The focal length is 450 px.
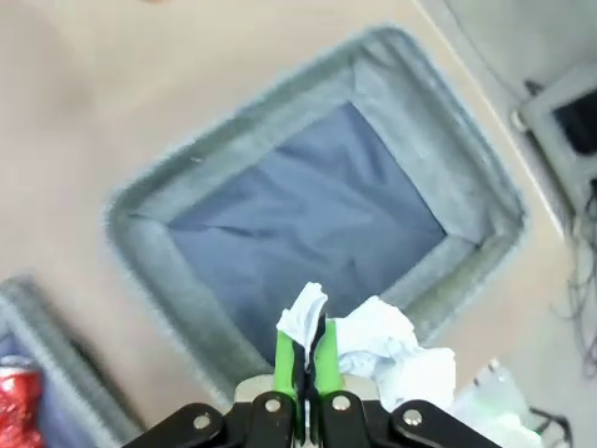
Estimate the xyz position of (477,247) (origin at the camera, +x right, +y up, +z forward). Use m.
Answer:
(0.171, -0.021, 0.412)

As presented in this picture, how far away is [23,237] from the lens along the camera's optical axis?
33.6 centimetres

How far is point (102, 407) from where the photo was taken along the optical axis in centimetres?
28.8

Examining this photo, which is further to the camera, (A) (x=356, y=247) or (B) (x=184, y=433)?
(A) (x=356, y=247)

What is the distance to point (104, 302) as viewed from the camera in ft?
1.137

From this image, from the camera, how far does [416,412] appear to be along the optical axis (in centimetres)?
10.2

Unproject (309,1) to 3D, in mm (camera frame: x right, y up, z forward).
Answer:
(13, 225, 424)

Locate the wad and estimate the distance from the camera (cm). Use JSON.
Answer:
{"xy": [388, 341], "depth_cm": 15.4}

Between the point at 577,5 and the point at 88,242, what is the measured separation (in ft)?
7.721

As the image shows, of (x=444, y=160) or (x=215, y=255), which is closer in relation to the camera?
(x=215, y=255)

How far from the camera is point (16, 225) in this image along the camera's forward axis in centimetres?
33.6

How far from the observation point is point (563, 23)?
5.569 ft

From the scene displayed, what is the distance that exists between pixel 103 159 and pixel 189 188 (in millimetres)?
82

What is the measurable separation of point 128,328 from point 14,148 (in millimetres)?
189

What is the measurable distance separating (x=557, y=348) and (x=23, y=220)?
5.721 feet

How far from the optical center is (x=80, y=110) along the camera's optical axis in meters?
0.360

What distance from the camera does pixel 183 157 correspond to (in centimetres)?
31.9
